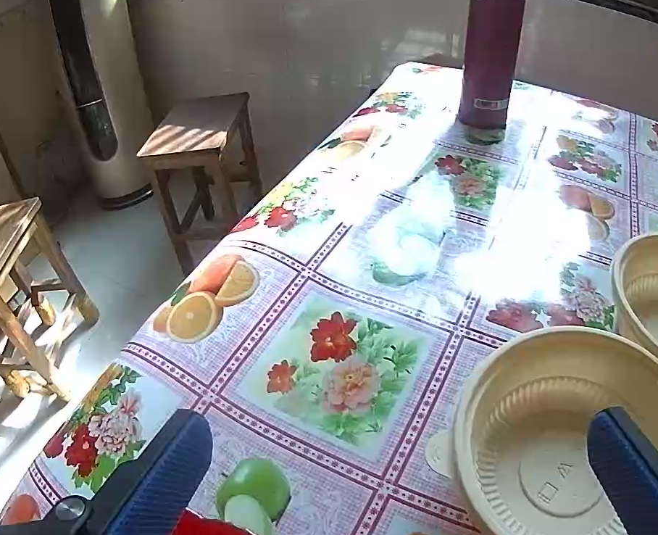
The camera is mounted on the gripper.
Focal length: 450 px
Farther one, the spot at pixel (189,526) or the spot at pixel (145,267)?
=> The spot at pixel (145,267).
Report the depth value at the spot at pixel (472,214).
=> ~0.383 m.
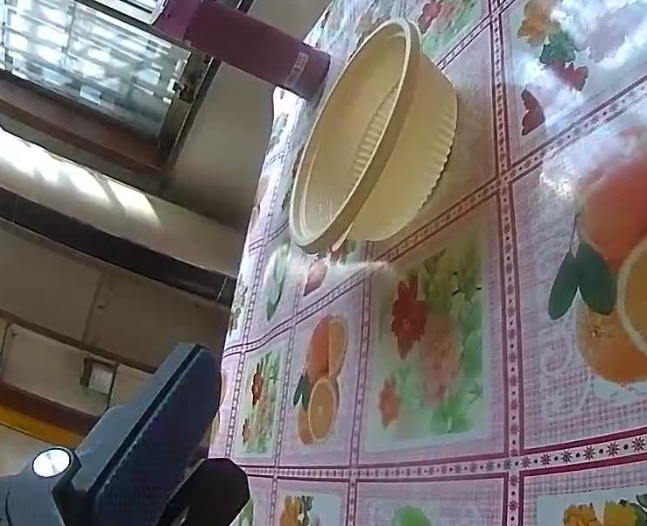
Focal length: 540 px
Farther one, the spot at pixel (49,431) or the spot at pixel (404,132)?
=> The spot at pixel (49,431).
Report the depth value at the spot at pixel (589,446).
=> ~0.146 m.
